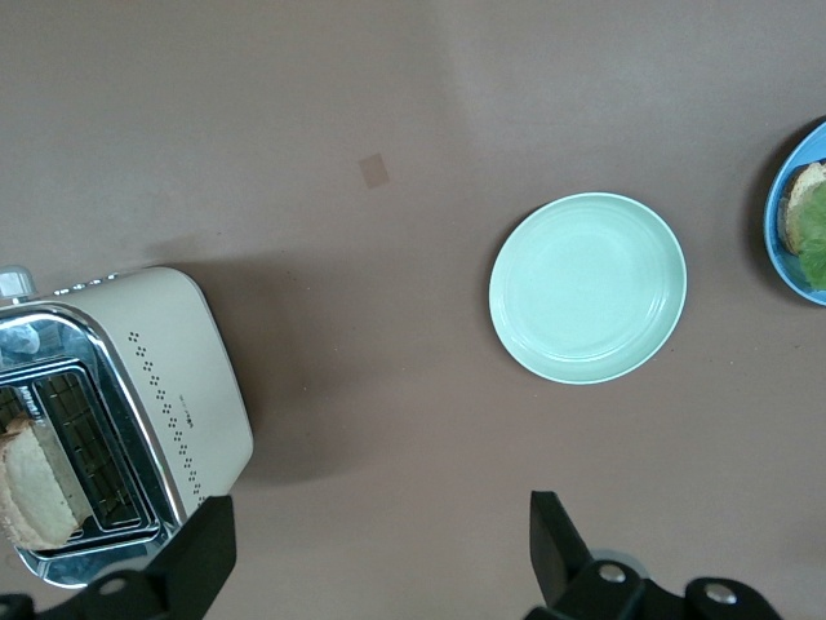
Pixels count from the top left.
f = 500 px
- nearest to gripper (the toaster at [116, 362] | the bread slice at [44, 504]): The toaster
